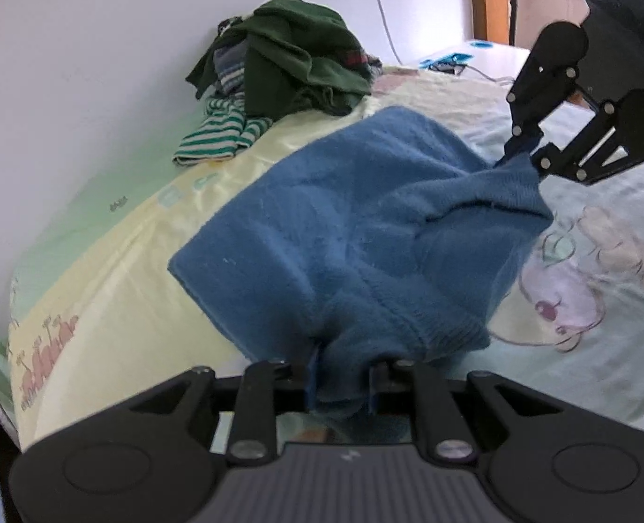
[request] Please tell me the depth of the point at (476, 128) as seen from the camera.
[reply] About 36.6 cm
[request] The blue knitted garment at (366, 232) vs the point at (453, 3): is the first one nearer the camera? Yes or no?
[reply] Yes
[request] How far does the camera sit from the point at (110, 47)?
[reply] About 43.9 cm
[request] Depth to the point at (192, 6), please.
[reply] About 50.2 cm
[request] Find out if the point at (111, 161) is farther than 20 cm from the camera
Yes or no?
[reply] Yes
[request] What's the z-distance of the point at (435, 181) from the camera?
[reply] About 20.6 cm
